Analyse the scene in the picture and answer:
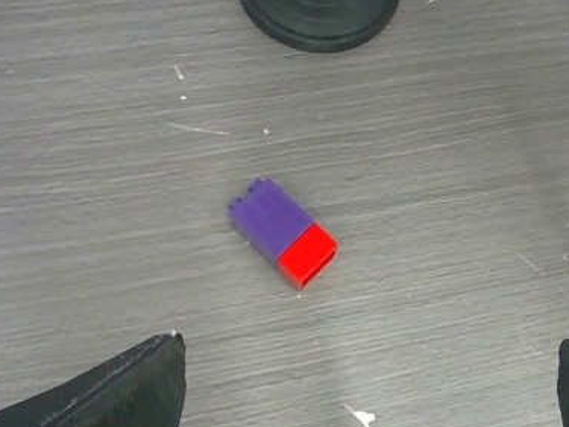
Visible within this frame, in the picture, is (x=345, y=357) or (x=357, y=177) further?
(x=357, y=177)

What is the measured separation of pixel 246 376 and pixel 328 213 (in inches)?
4.40

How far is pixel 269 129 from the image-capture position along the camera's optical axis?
431mm

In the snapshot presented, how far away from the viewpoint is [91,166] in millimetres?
423

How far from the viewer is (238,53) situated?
0.445 metres

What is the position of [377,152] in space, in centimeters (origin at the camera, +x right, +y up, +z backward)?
(6.1, 3.9, -42.7)

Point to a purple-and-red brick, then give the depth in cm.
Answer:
(284, 233), 37.9 cm

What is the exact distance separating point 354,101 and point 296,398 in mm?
194

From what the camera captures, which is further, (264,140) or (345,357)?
(264,140)

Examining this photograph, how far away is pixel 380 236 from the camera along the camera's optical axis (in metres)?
0.412

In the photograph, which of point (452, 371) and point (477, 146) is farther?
point (477, 146)

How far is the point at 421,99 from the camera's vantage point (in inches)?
17.23

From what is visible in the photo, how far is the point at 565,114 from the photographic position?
1.429ft

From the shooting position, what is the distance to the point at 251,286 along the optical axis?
403mm

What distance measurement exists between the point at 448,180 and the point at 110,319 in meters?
0.226

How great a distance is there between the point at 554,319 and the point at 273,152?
20.9 cm

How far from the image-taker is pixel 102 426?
0.107 m

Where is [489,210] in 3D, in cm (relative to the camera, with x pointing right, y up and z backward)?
(13.4, 0.2, -41.7)
